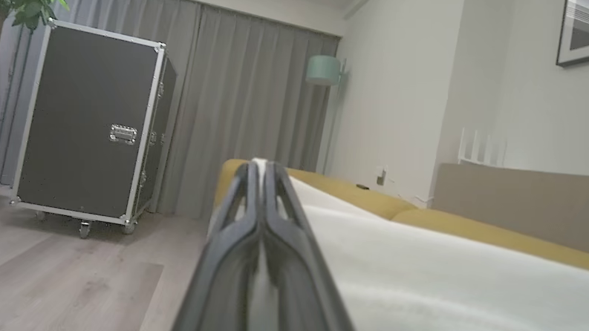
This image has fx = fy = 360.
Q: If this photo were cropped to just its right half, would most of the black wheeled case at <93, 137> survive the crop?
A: no
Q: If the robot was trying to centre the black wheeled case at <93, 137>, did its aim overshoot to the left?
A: no
